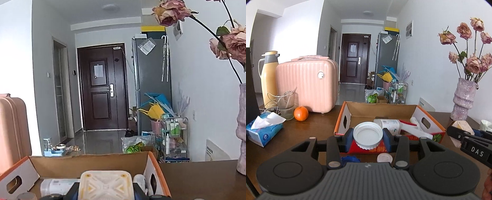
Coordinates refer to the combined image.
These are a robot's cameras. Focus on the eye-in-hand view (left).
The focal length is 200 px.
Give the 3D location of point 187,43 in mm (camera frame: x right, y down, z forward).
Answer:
(665, -604, 1901)

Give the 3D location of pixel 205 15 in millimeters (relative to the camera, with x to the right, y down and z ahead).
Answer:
(619, -669, 1299)

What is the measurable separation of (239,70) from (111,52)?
411.8cm

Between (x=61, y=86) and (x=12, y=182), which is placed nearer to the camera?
(x=12, y=182)

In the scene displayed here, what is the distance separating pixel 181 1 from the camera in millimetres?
341

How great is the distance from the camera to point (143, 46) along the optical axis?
3.026 m

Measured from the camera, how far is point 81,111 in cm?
488.2

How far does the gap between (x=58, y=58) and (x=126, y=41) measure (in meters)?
1.698

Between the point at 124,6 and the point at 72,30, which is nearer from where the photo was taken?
the point at 124,6

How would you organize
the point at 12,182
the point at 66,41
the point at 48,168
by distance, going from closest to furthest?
1. the point at 12,182
2. the point at 48,168
3. the point at 66,41

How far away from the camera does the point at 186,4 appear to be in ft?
5.649

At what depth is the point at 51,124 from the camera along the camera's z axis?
3223 mm

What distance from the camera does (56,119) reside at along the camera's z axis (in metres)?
3.482

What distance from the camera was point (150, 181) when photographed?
39.6cm

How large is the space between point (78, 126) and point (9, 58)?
2.551 metres

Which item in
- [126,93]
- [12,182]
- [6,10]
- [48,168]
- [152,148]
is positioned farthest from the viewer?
[126,93]

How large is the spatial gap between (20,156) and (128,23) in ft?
14.522

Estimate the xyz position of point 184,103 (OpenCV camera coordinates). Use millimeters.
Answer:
(702, 24, 2184)

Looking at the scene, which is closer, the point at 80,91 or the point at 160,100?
the point at 160,100

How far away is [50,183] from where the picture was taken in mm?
316

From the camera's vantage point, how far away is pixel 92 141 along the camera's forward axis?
3911mm

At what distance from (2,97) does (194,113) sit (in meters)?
1.666

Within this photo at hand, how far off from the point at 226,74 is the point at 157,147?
1565 mm
